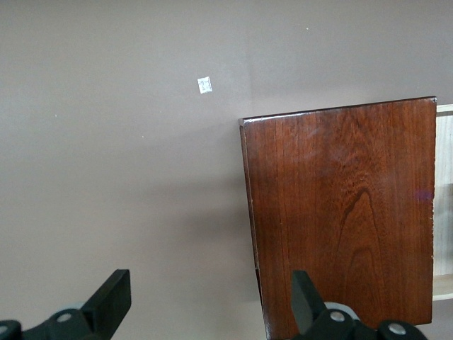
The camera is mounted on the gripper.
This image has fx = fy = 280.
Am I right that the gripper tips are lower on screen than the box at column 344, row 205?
Yes.
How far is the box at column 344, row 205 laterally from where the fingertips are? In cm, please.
I'd say 17 cm to the right.
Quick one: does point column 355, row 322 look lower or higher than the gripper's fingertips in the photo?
In the photo, point column 355, row 322 appears lower than the gripper's fingertips.
